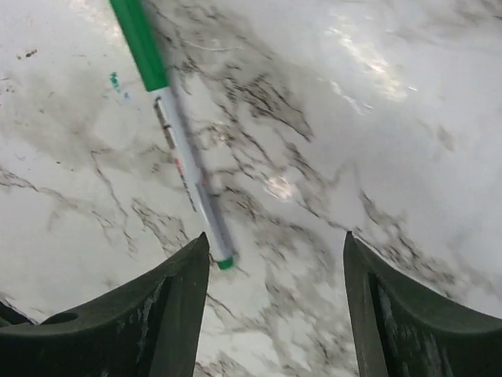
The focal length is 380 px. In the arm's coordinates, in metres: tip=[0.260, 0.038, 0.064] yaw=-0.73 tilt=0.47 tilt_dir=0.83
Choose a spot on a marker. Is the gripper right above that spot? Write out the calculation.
Marker: pixel (127, 5)
Going straight down, the gripper lands at: (279, 193)
Offset right in the picture ≈ -0.060 m
Offset up in the picture ≈ 0.090 m
Picture right, in the arm's axes = (cos(yaw), sin(yaw)) = (cos(-0.73), sin(-0.73)) = (0.745, -0.667)
Picture up, in the arm's axes = (-sin(yaw), cos(yaw)) = (0.667, 0.745)
Move = offset right · picture right + offset up · picture up = -0.060 · (0.745, -0.667) + 0.090 · (0.667, 0.745) = (0.015, 0.107) m
New position = tip + move = (0.260, 0.038) + (0.015, 0.107) = (0.275, 0.145) m
Length of the move = √(0.015² + 0.107²) = 0.108 m
Lined up (within 0.02 m)? 0.108 ≥ 0.02, so no
